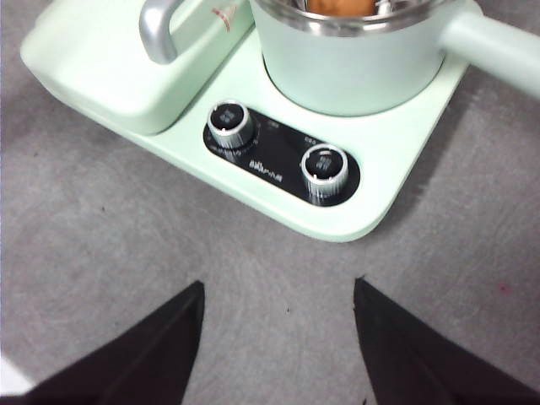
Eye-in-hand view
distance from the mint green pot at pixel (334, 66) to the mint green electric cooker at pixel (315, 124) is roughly 58mm
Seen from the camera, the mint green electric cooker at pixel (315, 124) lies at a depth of 305mm.
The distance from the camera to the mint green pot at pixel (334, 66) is 256mm.
